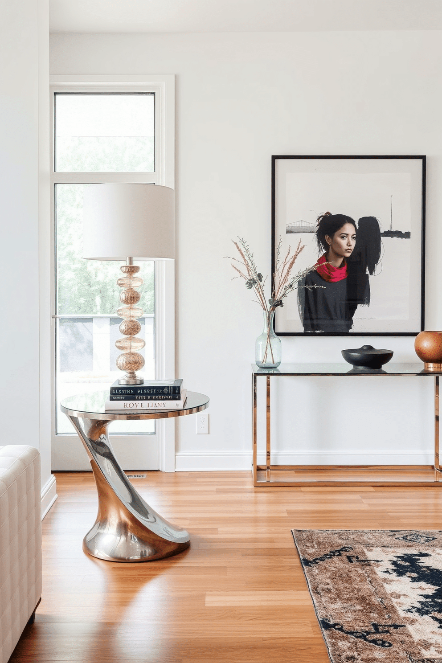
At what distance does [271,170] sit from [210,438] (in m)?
1.74

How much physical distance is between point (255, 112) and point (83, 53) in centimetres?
112

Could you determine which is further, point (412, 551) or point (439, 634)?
point (412, 551)

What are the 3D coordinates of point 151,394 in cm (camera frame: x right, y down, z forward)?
(-27, 24, 212)

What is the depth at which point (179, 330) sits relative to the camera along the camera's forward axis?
345 centimetres

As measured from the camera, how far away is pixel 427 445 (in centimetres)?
349

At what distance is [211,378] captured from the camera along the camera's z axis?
347 cm

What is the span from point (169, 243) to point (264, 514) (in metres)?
1.43

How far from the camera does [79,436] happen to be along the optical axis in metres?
2.23

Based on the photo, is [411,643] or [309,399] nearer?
[411,643]

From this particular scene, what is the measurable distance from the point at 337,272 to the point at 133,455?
1745 millimetres

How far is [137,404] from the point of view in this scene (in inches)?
82.5

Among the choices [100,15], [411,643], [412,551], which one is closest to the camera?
[411,643]

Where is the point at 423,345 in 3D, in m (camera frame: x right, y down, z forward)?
(1.18, 0.08, 3.17)

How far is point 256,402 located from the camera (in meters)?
3.21

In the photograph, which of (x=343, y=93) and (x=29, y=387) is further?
(x=343, y=93)

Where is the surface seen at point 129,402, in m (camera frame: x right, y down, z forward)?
(-0.35, 0.27, 2.10)

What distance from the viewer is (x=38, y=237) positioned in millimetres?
2648

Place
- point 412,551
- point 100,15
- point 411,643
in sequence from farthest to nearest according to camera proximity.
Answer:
point 100,15, point 412,551, point 411,643

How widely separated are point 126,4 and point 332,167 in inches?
59.0

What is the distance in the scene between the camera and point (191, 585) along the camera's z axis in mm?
2023

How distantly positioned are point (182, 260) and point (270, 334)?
2.45 feet

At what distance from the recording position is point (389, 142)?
134 inches
